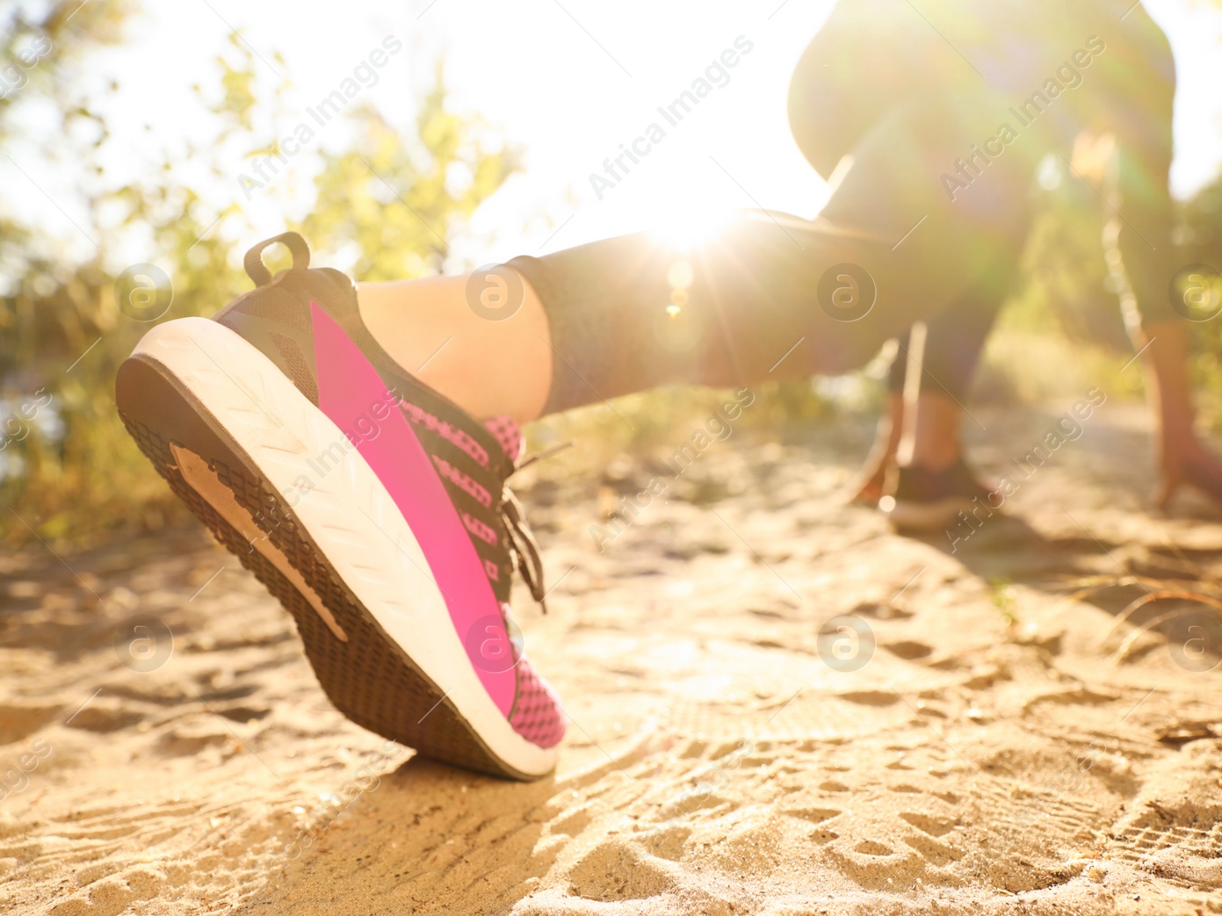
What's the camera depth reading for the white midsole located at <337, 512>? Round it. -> 38cm
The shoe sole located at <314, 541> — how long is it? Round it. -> 23cm
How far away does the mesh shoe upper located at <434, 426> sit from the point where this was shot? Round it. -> 42cm
